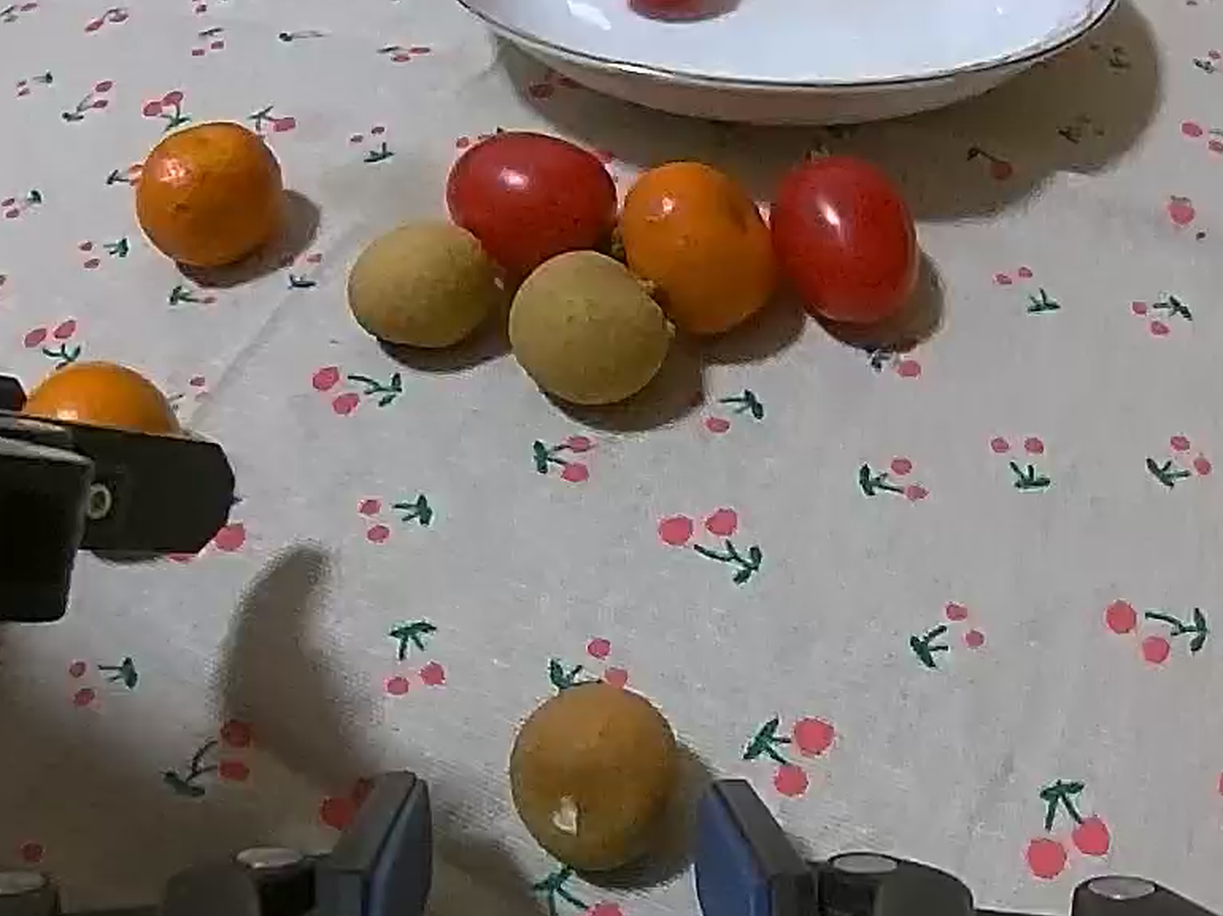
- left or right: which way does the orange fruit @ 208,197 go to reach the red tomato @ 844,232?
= right
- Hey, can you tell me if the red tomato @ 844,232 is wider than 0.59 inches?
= Yes
